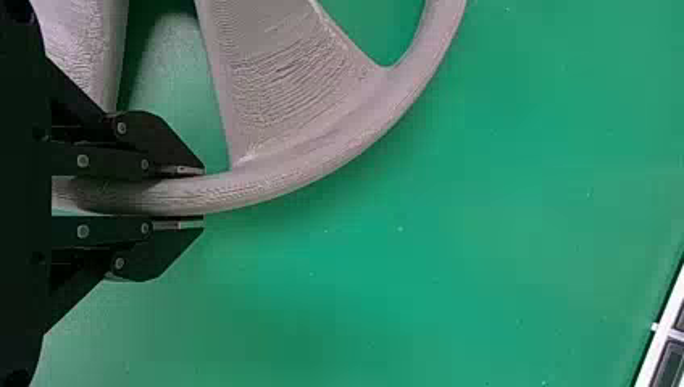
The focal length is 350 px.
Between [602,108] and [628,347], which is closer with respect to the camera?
[602,108]

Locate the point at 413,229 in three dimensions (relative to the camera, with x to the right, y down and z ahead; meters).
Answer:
(0.049, 0.023, 0.242)

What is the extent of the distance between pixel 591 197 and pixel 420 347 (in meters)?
0.188

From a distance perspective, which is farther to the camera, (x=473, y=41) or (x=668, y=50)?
(x=668, y=50)

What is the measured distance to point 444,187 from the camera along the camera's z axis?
0.247 metres

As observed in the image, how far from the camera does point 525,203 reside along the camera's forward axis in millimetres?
267

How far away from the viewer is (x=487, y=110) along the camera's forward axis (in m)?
0.254

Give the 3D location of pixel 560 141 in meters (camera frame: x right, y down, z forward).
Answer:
(0.172, -0.044, 0.274)

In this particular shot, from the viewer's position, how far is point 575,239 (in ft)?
0.925

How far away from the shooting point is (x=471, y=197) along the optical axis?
0.832 feet

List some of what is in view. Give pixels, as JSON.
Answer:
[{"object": "wheel", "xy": [283, 79]}]

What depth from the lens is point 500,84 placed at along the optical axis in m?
0.256

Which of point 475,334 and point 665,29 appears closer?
point 475,334

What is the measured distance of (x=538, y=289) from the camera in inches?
10.74

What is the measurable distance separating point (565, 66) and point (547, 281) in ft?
0.560

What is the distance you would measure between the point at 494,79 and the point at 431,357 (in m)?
0.207

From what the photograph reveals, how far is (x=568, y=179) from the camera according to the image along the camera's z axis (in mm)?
278

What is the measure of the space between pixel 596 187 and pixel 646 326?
148mm
